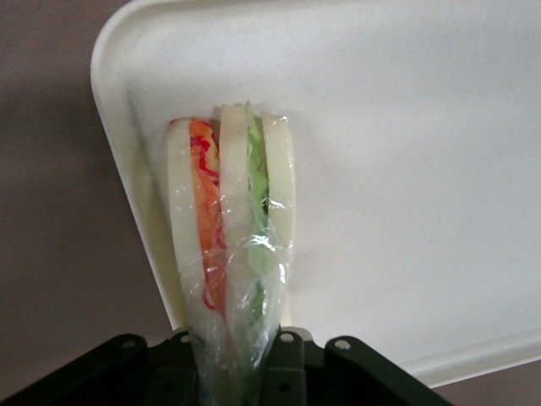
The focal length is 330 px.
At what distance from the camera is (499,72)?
173 mm

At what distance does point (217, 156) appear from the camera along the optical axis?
129 mm

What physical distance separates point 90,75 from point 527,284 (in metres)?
0.30

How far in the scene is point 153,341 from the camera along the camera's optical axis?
0.20m

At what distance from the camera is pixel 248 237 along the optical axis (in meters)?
0.11

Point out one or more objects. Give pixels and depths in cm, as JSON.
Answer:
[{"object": "tray", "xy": [406, 170], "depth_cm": 18.5}, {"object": "sandwich", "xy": [232, 244], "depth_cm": 11.2}]

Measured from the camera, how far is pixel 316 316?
0.21m

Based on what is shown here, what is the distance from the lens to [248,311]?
0.10 m

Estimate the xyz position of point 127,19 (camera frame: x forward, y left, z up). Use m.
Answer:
(0.135, 0.060, 0.078)

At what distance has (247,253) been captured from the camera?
11.1cm

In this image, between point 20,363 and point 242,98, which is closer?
point 242,98

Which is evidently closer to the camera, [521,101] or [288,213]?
[288,213]

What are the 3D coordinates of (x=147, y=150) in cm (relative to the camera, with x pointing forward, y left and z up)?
(15.5, 5.9, 2.7)

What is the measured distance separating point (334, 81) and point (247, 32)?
4.7 cm

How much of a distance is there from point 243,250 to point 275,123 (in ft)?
0.21

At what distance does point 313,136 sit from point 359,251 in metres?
0.08

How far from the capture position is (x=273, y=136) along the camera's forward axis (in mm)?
141
